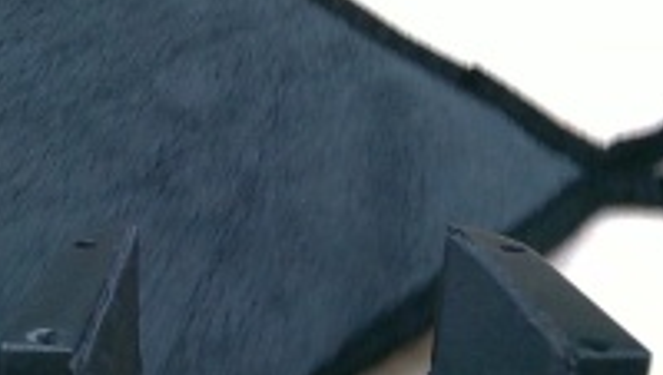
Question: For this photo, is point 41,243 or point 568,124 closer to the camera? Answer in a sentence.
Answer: Checking point 41,243 against point 568,124, the one with less depth is point 41,243.

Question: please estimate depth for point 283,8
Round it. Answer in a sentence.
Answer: From the lens, point 283,8 is about 23 centimeters away.

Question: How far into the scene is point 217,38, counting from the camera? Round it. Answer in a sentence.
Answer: The distance from the camera to point 217,38 is 22 centimeters.

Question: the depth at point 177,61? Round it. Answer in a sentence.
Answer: The camera is separated from point 177,61 by 21 centimeters.

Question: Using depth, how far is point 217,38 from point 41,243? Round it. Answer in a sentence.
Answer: Point 217,38 and point 41,243 are 9 centimeters apart.

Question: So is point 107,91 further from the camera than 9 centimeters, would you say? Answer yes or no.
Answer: yes

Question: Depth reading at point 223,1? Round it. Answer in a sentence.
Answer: Measured from the camera, point 223,1 is 23 centimeters away.

